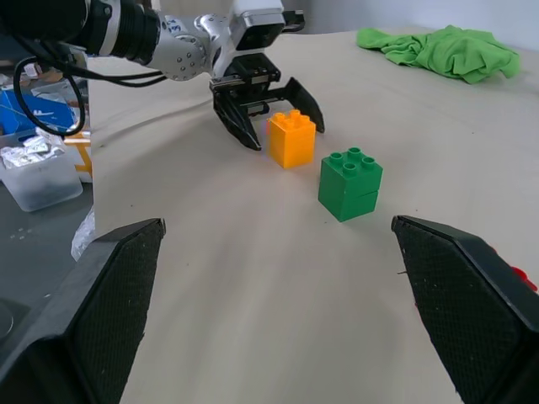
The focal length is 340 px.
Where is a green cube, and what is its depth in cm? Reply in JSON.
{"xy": [350, 176], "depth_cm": 22.5}
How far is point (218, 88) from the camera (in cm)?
32.0
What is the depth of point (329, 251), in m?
0.22
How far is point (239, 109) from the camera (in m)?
0.32
